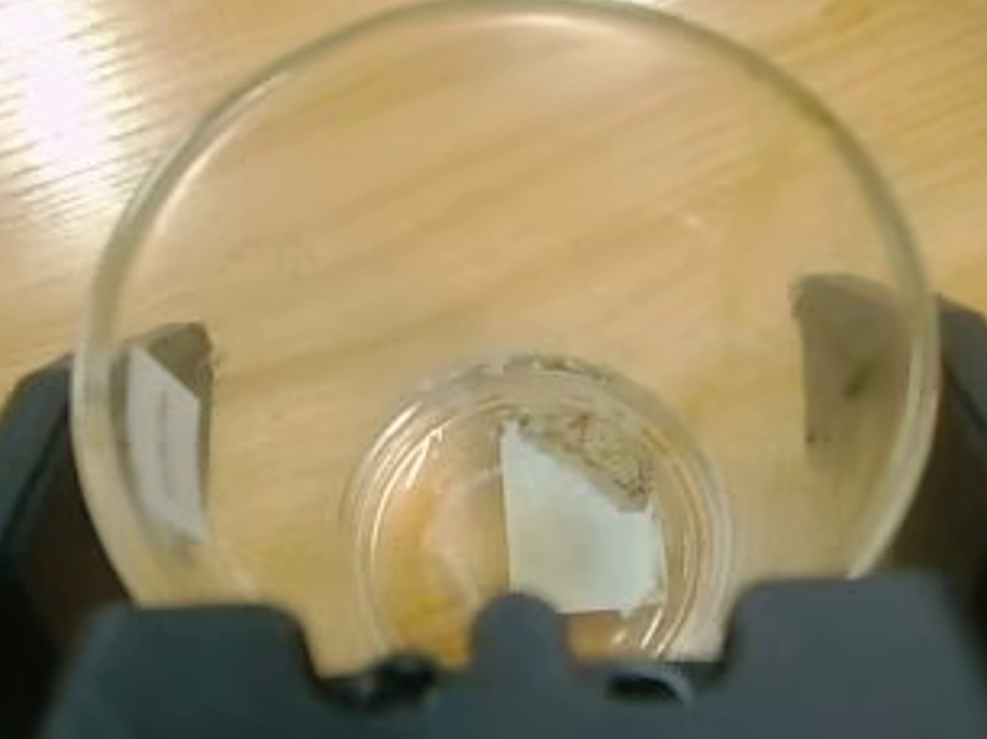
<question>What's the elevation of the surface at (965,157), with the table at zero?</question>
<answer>0.0 centimeters</answer>
